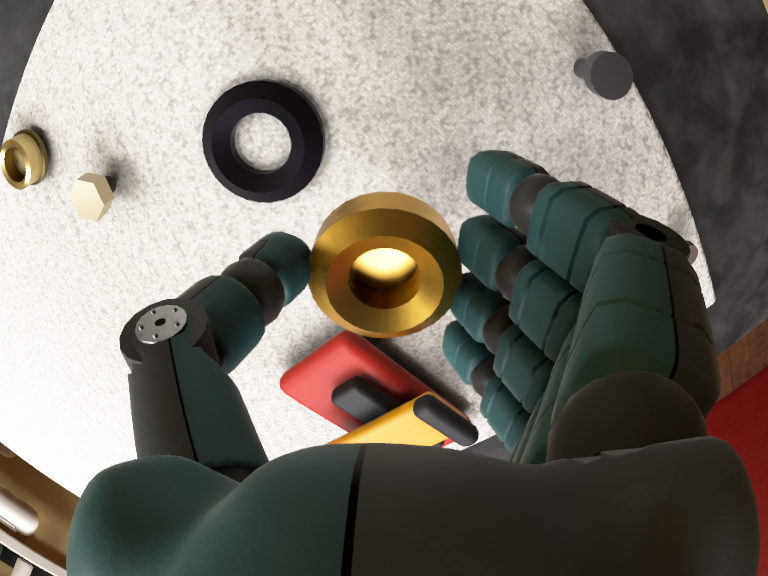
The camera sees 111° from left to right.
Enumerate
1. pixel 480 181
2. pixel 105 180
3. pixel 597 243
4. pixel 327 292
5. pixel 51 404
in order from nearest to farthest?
1. pixel 597 243
2. pixel 480 181
3. pixel 327 292
4. pixel 105 180
5. pixel 51 404

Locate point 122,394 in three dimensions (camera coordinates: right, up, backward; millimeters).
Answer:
(-337, -137, -421)

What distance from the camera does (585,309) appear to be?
0.074 m

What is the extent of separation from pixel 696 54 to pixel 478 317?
0.267 metres

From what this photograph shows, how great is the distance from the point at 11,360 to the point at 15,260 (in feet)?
0.816

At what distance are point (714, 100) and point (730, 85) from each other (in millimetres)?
23

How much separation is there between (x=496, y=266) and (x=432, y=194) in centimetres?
12.9

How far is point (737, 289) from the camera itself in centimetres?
30.7

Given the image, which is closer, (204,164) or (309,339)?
(204,164)

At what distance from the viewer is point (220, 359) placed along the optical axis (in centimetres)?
12.3

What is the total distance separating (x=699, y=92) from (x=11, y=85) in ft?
1.889

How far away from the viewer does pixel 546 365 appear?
0.419 ft

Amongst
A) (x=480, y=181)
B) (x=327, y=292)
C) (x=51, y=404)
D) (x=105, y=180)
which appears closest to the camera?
(x=480, y=181)

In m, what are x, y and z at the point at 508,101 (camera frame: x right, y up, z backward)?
(0.078, 0.116, -0.220)

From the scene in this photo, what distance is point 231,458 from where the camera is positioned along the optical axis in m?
0.079

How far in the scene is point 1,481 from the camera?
1233 mm

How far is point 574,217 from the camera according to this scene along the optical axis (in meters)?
0.100

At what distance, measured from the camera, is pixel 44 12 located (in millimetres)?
177

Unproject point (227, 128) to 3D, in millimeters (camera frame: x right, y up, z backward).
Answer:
(-100, 102, -225)

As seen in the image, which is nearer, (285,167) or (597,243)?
(597,243)

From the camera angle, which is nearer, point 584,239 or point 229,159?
point 584,239

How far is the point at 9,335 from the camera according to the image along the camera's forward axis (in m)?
0.379

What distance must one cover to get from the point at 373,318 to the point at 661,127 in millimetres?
256
